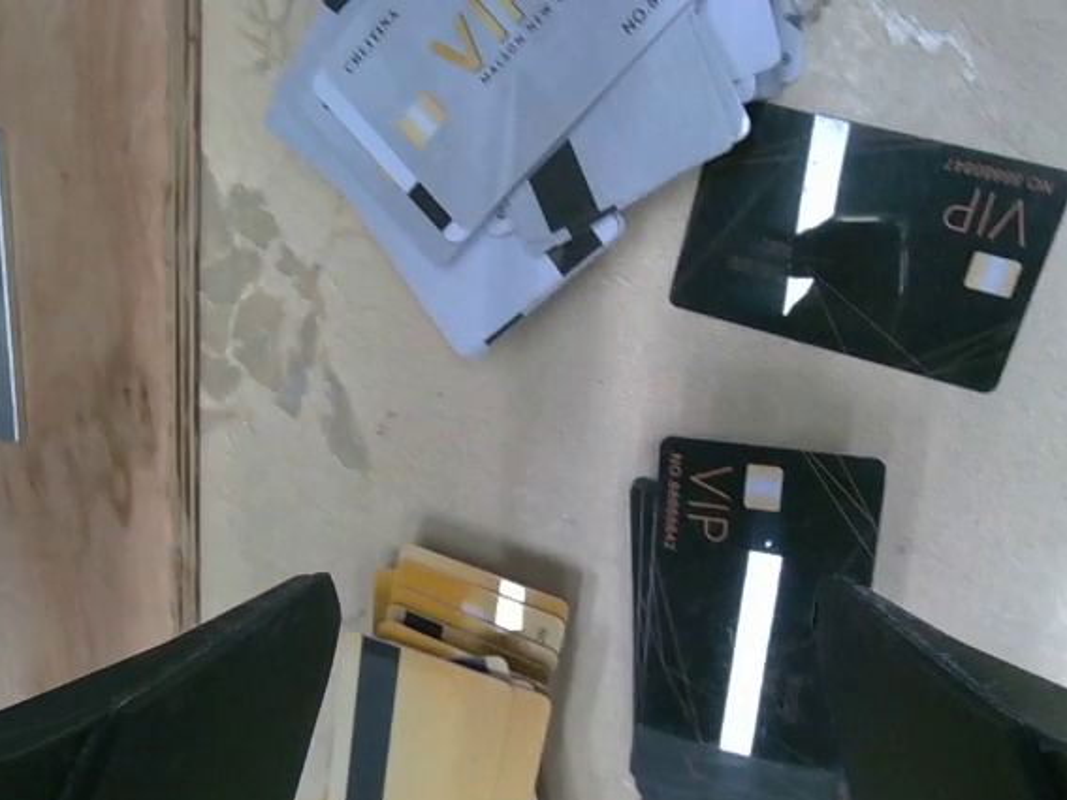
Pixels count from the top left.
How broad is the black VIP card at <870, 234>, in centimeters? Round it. approx. 5 centimeters
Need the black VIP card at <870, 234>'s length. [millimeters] approx. 85 millimeters
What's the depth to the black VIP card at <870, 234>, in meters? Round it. approx. 0.20 meters
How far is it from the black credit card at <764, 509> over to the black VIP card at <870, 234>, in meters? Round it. approx. 0.07 meters
